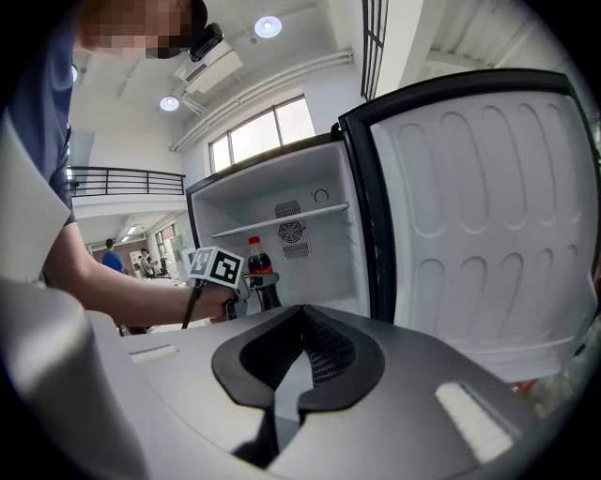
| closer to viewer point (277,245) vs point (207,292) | Point (207,292). |
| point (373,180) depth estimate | 17.4 cm. |
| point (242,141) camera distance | 353.7 cm. |
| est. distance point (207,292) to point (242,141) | 469.5 cm. |
